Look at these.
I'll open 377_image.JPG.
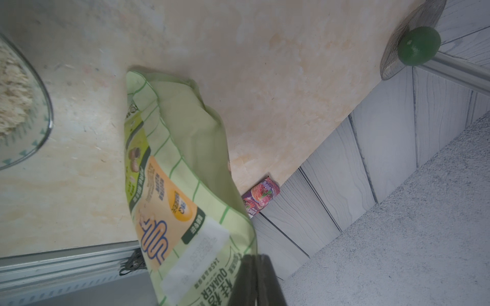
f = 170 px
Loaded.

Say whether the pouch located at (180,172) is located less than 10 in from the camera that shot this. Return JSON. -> {"answer": true}
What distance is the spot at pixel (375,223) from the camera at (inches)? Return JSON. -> {"answer_in": 20.1}
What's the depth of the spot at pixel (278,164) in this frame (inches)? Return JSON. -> {"answer_in": 18.5}
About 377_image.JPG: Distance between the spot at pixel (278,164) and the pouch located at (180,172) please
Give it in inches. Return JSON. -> {"answer_in": 15.1}
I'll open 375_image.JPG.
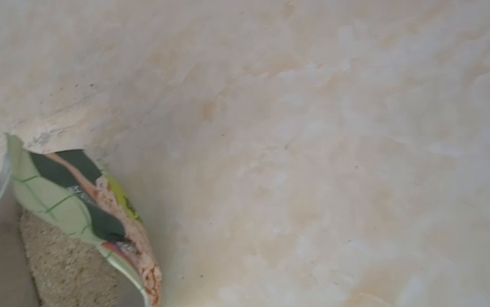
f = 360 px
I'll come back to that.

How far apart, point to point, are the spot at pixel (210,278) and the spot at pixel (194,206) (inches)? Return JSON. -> {"answer_in": 2.5}
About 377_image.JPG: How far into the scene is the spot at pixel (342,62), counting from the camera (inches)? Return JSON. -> {"answer_in": 13.1}
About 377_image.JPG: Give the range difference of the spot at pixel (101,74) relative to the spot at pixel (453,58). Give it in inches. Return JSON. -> {"answer_in": -8.4}
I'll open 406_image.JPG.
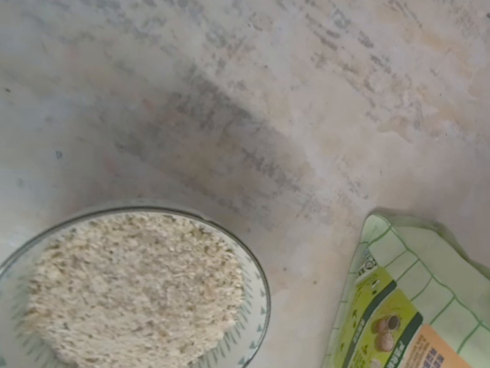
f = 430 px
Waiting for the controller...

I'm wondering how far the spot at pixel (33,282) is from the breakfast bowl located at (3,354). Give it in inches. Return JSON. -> {"answer_in": 1.3}
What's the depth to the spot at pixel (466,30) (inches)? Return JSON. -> {"answer_in": 10.3}
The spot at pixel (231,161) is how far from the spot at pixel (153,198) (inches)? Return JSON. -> {"answer_in": 1.8}
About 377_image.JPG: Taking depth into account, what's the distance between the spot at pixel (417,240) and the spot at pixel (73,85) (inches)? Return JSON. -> {"answer_in": 28.6}
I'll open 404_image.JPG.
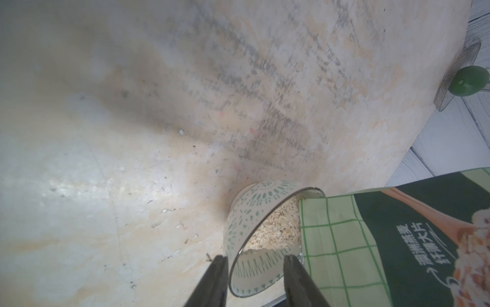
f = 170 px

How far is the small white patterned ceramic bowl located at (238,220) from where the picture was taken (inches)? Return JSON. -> {"answer_in": 5.3}
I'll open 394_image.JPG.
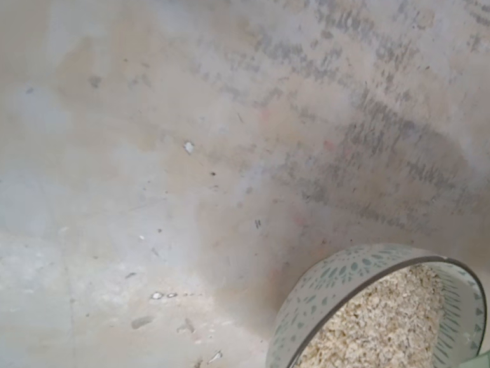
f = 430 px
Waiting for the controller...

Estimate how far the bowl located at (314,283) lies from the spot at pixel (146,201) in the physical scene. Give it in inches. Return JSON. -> {"answer_in": 2.9}
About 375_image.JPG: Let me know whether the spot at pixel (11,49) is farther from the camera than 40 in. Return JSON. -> {"answer": false}
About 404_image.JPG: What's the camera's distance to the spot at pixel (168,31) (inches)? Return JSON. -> {"answer_in": 3.7}
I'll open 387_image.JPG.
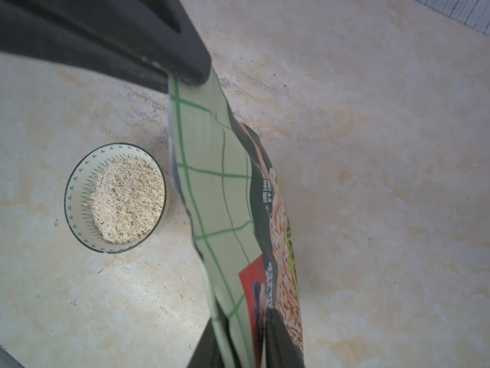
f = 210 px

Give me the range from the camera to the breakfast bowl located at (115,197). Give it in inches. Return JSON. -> {"answer_in": 9.5}
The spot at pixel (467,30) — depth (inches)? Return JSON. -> {"answer_in": 11.6}
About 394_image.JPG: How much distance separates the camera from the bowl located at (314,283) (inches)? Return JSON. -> {"answer_in": 7.1}
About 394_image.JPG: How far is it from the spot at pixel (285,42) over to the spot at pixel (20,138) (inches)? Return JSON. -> {"answer_in": 3.8}
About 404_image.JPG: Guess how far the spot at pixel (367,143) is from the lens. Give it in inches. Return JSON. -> {"answer_in": 12.8}
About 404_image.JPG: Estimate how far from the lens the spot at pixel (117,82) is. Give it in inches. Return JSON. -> {"answer_in": 3.6}
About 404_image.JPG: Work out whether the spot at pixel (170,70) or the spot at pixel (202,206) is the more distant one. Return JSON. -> {"answer": "spot at pixel (202,206)"}
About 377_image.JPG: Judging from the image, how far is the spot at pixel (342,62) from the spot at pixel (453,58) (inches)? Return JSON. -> {"answer_in": 10.6}
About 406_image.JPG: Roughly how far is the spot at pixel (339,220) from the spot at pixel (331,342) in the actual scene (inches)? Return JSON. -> {"answer_in": 3.6}
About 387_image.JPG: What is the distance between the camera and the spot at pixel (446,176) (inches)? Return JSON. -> {"answer_in": 10.4}
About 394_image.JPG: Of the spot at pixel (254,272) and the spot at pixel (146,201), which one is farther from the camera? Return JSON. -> {"answer": "spot at pixel (254,272)"}
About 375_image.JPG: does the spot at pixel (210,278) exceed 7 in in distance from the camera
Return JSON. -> {"answer": true}
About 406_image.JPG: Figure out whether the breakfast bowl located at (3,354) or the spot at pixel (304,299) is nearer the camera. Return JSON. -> {"answer": "breakfast bowl located at (3,354)"}
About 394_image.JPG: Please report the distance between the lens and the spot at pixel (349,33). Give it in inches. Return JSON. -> {"answer_in": 7.0}
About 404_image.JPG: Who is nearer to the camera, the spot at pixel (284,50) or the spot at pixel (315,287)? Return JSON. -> {"answer": "spot at pixel (315,287)"}
